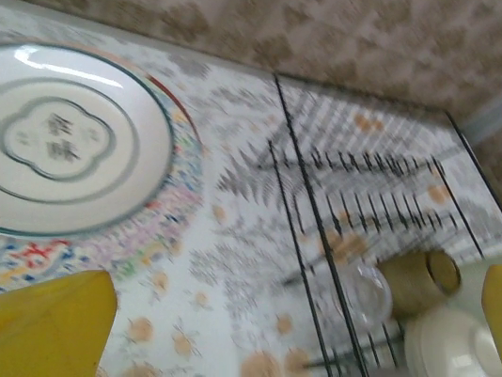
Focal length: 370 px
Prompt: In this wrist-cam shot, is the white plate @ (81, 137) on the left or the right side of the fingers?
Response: Left.

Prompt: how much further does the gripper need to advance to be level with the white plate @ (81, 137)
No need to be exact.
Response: 25 centimeters.

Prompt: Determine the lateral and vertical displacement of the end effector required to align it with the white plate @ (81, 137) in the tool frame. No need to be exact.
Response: Left 20 centimeters, then down 7 centimeters.

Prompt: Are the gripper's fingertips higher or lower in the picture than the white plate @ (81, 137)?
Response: Lower.

